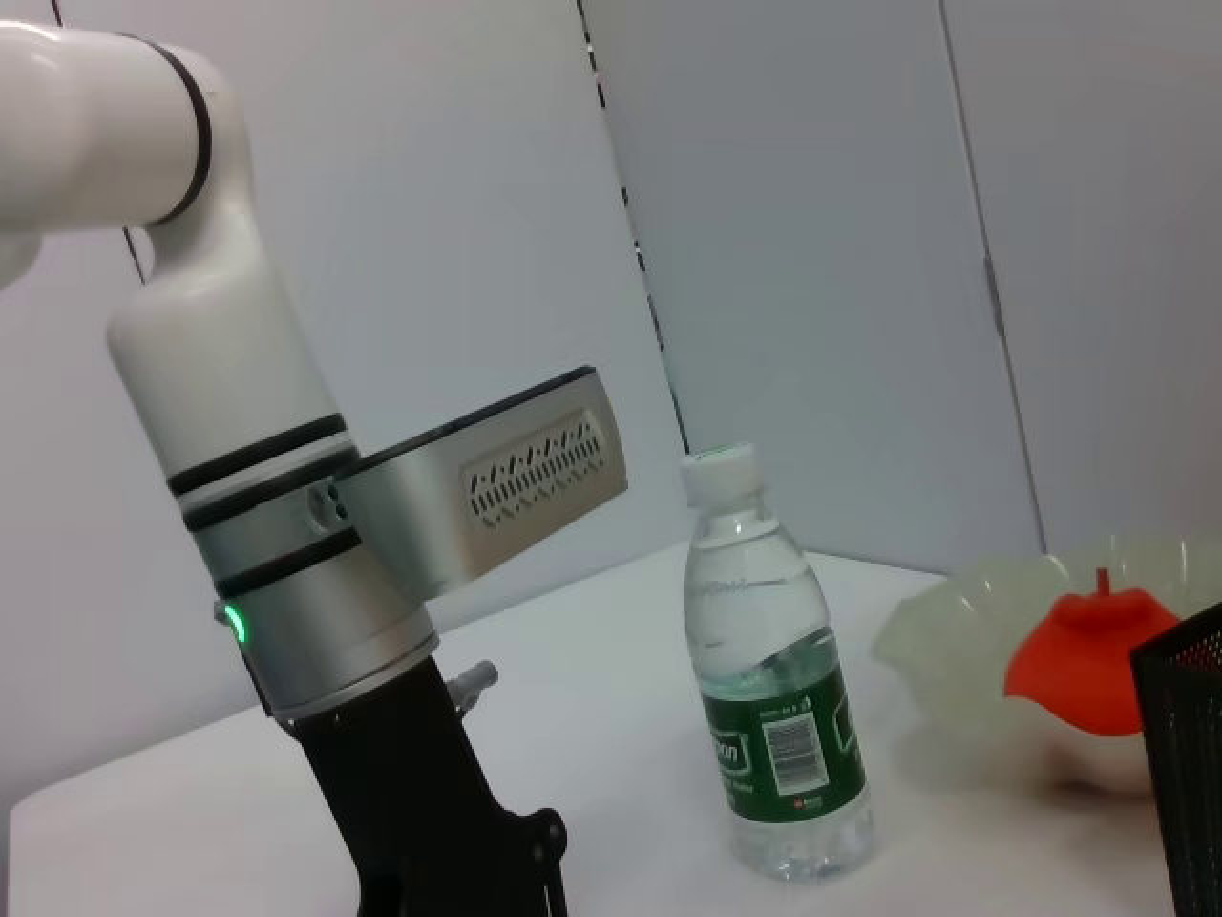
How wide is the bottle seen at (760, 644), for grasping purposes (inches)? 2.3 inches
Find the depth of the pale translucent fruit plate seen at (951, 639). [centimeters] 59.1 centimeters
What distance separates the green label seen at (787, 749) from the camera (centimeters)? 46.1 centimeters
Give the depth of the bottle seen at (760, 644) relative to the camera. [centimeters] 45.9 centimeters
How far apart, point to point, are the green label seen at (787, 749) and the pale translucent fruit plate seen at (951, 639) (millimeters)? 166 millimeters
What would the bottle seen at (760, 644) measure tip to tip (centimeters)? 17.8 centimeters
